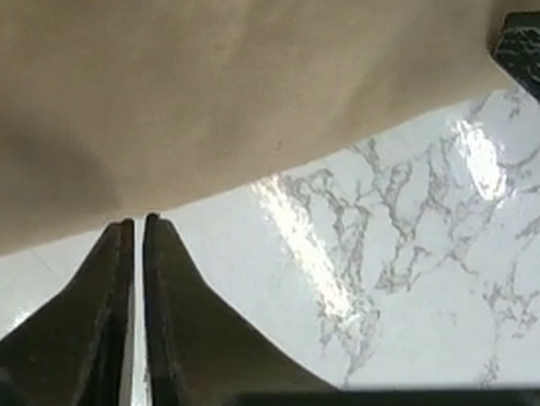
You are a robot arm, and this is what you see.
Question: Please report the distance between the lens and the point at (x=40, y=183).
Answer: 0.147 meters

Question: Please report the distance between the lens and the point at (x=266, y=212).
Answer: 0.224 meters

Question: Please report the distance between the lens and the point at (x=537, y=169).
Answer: 0.279 meters

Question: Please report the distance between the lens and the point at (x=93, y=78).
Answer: 0.144 meters

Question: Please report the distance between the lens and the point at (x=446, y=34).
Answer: 0.194 meters

